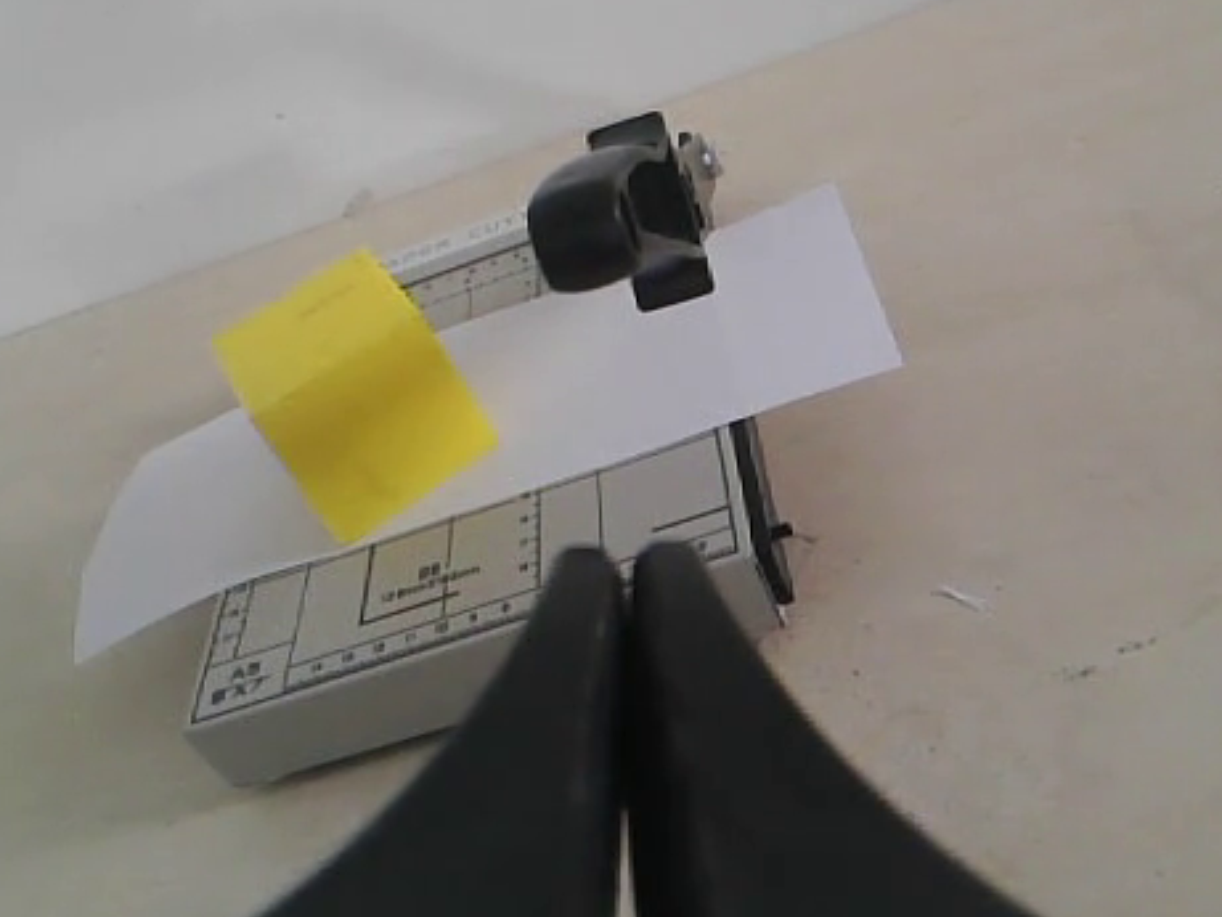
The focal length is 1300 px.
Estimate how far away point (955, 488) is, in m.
0.40
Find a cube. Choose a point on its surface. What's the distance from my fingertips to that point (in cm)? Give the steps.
Where the fingertips would meet: pixel (625, 636), depth ~ 12.0 cm
Cube: pixel (351, 388), depth ~ 40.2 cm
Ahead = object depth - fingertip depth = 40.2 - 12.0 = 28.2 cm
Right of the fingertips ~ -8.6 cm
Down from the fingertips ~ -0.2 cm
Total distance = sqrt(ahead**2 + right**2 + down**2) = sqrt(28.2**2 + (-8.6)**2 + (-0.2)**2) = 29.5 cm
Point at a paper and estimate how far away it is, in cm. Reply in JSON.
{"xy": [664, 359], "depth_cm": 43.9}
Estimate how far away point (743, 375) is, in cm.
41.7
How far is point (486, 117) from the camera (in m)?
0.68
